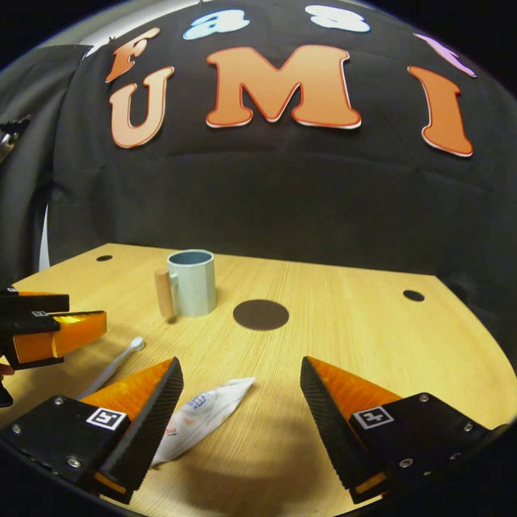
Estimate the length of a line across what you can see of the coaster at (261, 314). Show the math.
Real size ≈ 9.1 cm
Edges: (233, 315), (289, 315)
Apparent size = 289 - 233 = 56 px
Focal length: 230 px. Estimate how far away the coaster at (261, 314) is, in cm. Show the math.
Distance = focal length × real size / apparent size = 230 × 9.1 / 56 = 37.4 cm
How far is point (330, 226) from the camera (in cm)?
50.9
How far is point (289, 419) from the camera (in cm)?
17.7
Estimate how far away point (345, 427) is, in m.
0.06
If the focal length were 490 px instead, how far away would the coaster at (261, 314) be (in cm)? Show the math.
Distance = focal length × real size / apparent size = 490 × 9.1 / 56 = 79.6 cm
